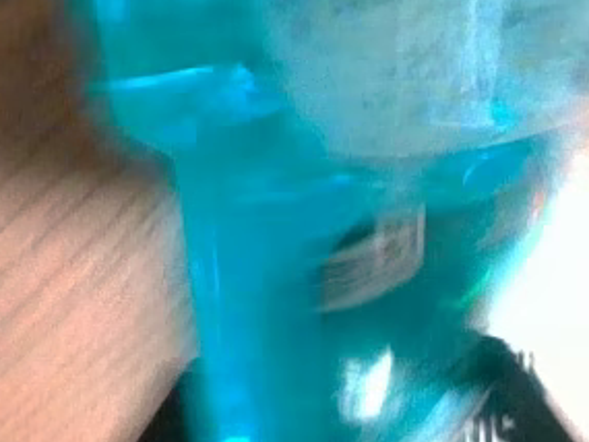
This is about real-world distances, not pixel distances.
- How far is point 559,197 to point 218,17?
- Roughly 7.1 centimeters.
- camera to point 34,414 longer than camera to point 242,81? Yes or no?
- Yes
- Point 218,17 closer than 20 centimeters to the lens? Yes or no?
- Yes
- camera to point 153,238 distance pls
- Somewhere near 12.3 centimeters.
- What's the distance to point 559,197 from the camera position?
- I'd say 12.5 centimeters.
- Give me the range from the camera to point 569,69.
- I'd say 11.3 centimeters.
